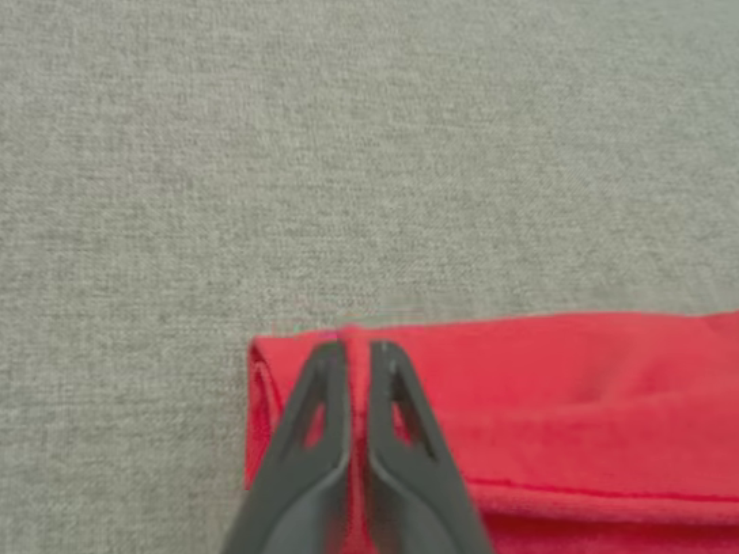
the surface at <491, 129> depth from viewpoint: 19.6 cm
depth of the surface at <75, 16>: 18.8 cm
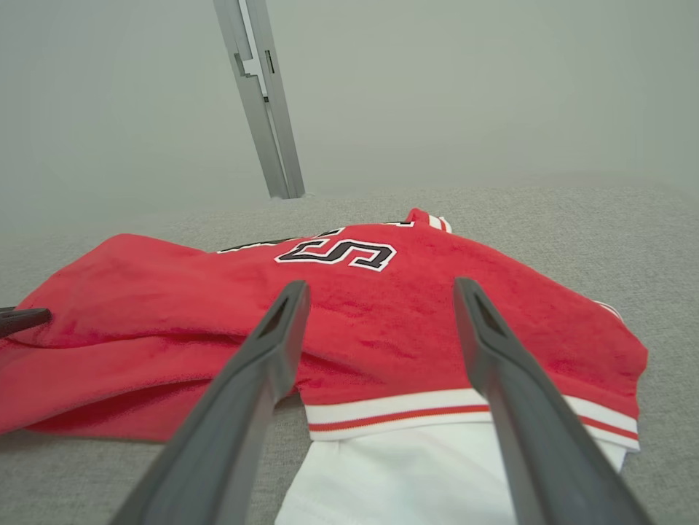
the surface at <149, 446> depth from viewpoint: 19.4 cm
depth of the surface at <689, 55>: 56.4 cm
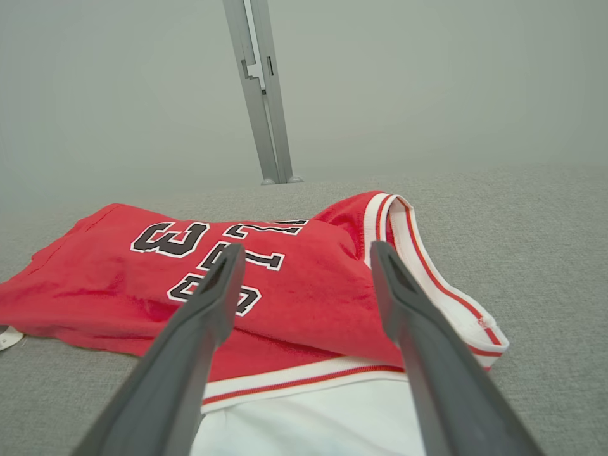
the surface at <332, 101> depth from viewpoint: 65.0 cm
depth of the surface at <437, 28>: 56.3 cm
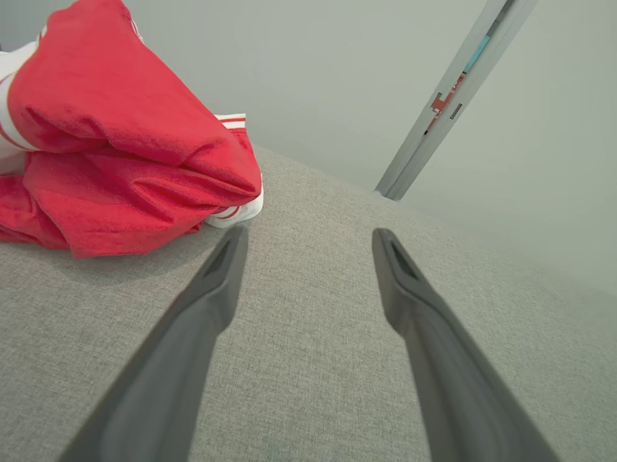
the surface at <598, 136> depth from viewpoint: 66.5 cm
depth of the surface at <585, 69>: 59.7 cm
